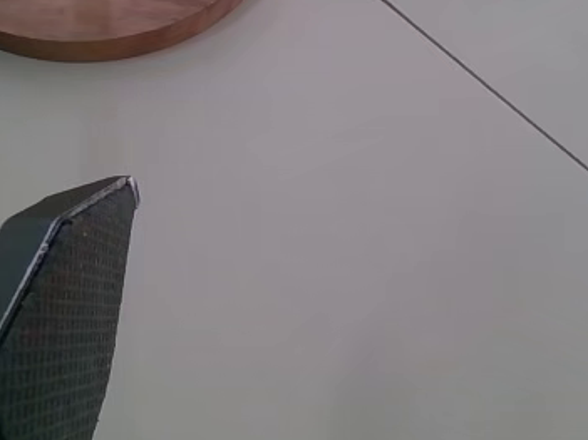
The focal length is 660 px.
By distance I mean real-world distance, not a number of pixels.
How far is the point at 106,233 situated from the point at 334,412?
101 mm

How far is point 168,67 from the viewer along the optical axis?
0.774 ft

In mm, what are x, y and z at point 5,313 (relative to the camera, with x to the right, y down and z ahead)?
(-27, 9, 62)

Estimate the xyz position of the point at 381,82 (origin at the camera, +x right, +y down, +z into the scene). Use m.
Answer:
(0.033, -0.052, 0.247)

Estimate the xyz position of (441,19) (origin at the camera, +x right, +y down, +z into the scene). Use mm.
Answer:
(60, -82, 265)

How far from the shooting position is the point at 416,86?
24.8cm

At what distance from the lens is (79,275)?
78 millimetres

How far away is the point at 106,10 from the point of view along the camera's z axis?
0.750 feet

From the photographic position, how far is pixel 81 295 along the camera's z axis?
3.09 inches

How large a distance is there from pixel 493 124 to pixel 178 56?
11.9cm

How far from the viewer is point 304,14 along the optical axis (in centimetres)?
25.8

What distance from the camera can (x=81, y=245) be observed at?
79mm

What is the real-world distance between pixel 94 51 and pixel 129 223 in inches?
5.74

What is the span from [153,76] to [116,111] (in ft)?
0.065

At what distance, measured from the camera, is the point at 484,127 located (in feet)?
0.795

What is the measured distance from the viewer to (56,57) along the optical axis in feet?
0.738
